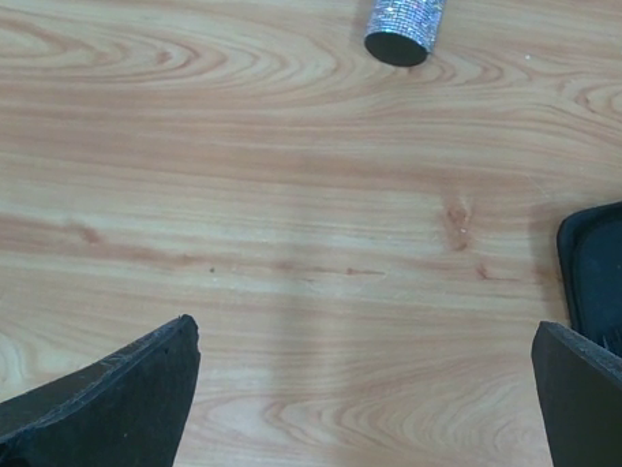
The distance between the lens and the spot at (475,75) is 359 millimeters.
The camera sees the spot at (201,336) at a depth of 332 millimeters.
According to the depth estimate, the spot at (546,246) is 335 millimeters from the camera.
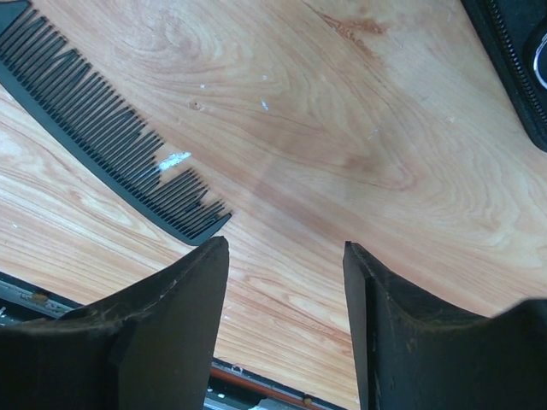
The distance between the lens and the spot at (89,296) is 216 millimeters.
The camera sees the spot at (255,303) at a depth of 209 millimeters.
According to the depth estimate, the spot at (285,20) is 128 millimeters from the camera.
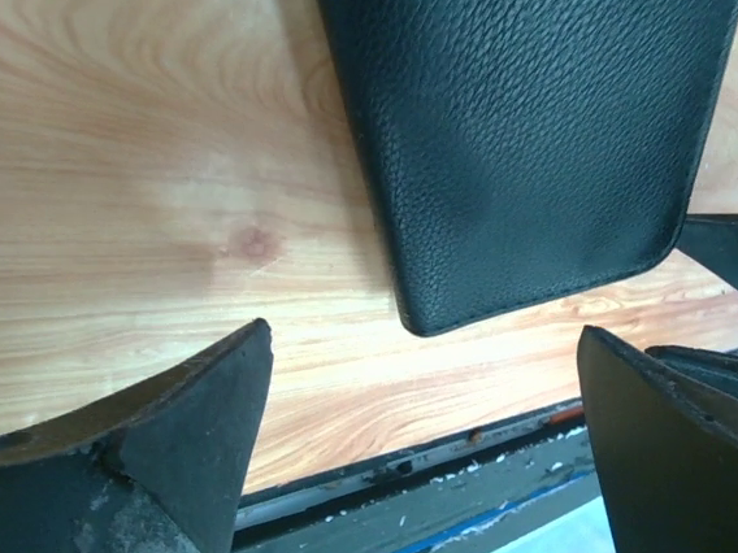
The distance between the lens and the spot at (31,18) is 113 millimeters.
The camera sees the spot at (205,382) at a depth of 106 millimeters.
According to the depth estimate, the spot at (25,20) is 113 millimeters from the camera.
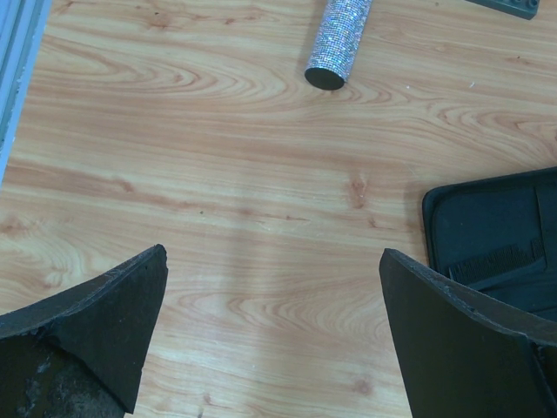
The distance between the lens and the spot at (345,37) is 335 millimeters.
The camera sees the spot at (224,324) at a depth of 322 millimeters.
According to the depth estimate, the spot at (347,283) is 331 millimeters from the camera.
